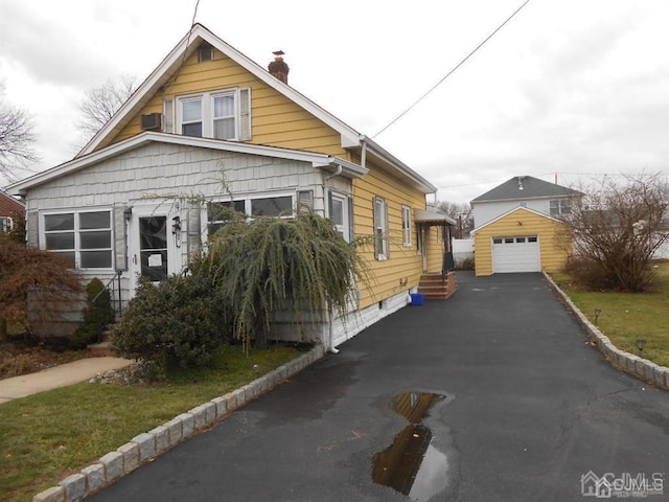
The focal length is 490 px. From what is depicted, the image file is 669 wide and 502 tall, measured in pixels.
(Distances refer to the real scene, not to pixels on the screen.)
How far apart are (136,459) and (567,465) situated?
3665 mm

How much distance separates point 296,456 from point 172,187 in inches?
261

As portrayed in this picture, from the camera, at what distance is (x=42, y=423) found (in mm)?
4961

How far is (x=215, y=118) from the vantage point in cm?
1188

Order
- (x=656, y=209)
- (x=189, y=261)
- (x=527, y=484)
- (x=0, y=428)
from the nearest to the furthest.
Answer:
(x=527, y=484)
(x=0, y=428)
(x=189, y=261)
(x=656, y=209)

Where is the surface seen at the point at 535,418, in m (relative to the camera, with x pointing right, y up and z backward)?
(2.11, -1.76, -5.10)

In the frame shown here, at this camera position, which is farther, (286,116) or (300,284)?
(286,116)

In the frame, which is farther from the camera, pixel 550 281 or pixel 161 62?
pixel 550 281

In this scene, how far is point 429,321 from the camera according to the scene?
11.8 meters

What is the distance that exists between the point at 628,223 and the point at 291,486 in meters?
14.8

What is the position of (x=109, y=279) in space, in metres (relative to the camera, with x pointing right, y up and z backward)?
(-4.65, -0.59, -10.05)

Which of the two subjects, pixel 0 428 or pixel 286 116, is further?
pixel 286 116

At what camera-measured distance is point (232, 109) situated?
11.8 meters

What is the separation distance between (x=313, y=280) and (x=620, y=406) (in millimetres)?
3968

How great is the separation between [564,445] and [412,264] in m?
11.8

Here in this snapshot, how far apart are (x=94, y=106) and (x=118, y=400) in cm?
3186

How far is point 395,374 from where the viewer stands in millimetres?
7145

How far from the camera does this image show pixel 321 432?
16.3ft

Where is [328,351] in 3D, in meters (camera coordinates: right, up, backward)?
(-0.10, -1.79, -8.65)

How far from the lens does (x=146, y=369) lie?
6.65 m

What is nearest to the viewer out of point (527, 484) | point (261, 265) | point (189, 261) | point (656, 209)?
point (527, 484)

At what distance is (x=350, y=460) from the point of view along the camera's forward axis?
14.0 feet

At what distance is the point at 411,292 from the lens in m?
16.0
